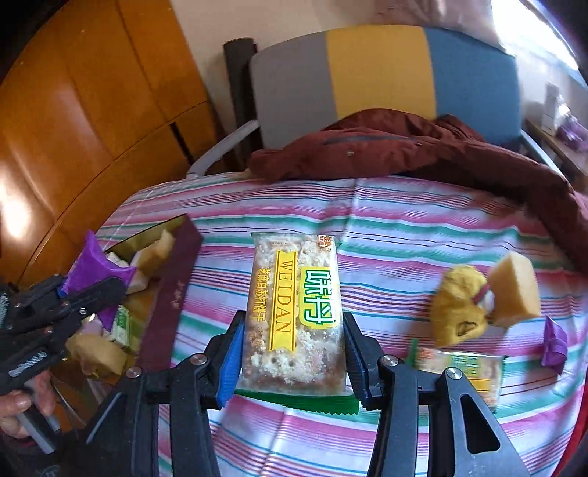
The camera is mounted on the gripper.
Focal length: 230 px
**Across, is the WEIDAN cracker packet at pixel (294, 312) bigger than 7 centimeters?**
No.

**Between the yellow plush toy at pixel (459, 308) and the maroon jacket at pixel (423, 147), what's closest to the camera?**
The yellow plush toy.

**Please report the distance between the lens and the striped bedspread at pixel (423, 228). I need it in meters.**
0.256 meters.

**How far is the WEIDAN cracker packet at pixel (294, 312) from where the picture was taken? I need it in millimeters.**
105 millimeters.

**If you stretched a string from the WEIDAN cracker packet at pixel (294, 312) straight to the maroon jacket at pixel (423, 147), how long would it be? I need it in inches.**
13.5 inches.

